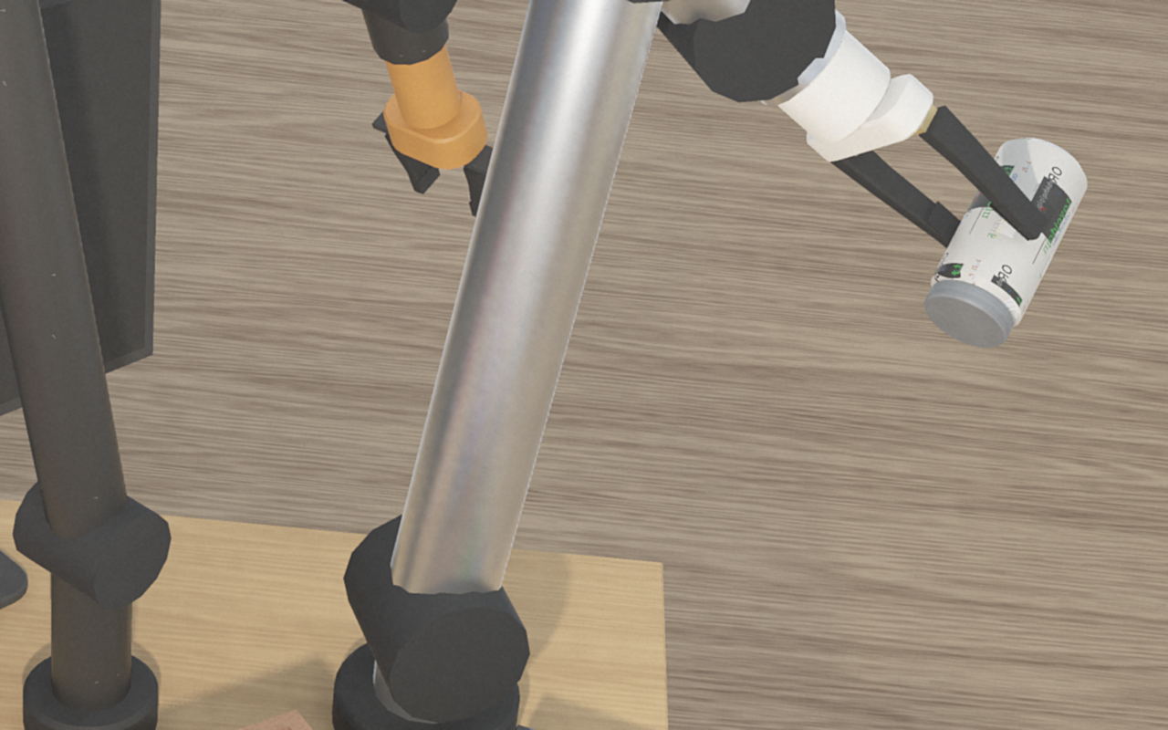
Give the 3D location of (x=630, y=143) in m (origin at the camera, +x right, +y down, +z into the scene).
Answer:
(0.078, -0.376, 4.184)

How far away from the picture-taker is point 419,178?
1873 mm

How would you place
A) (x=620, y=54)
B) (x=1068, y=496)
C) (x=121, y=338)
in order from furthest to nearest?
(x=1068, y=496) > (x=121, y=338) > (x=620, y=54)

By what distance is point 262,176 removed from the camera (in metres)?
3.95

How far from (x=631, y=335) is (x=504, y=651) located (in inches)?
77.72

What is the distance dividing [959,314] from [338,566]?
0.55m

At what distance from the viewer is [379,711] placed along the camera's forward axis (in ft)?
5.79

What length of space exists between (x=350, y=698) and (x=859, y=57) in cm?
58.0

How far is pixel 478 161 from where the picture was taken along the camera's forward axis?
5.929 feet

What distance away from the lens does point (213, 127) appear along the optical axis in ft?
13.33

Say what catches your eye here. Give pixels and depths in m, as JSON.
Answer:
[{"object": "jar", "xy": [999, 255], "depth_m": 1.711}]

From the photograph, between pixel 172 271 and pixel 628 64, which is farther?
pixel 172 271

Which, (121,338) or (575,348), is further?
(575,348)

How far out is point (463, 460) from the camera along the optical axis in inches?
64.80

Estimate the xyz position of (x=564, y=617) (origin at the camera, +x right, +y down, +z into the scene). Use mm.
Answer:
(-15, 198, 1933)

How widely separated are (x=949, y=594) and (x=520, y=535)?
1.865 ft

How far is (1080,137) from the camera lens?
440.2 cm

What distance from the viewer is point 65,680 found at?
5.639 ft
